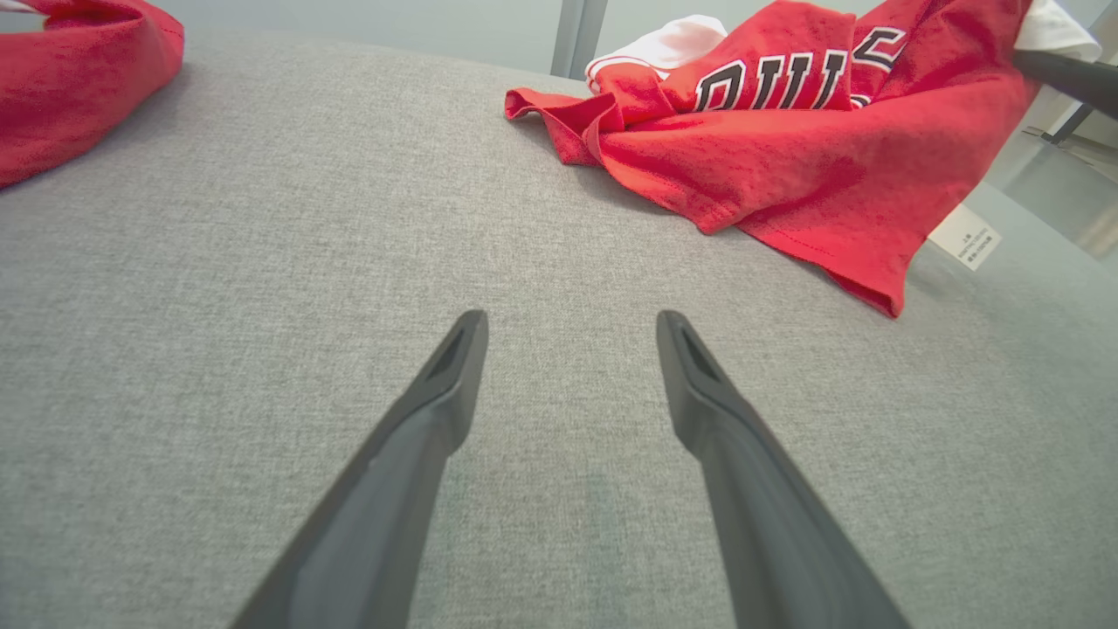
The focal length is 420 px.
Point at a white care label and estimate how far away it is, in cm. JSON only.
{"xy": [964, 237], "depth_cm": 23.6}
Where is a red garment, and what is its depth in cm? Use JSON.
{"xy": [840, 177], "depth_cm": 23.2}
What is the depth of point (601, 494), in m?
0.141
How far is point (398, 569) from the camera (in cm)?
6.3
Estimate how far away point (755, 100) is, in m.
0.237
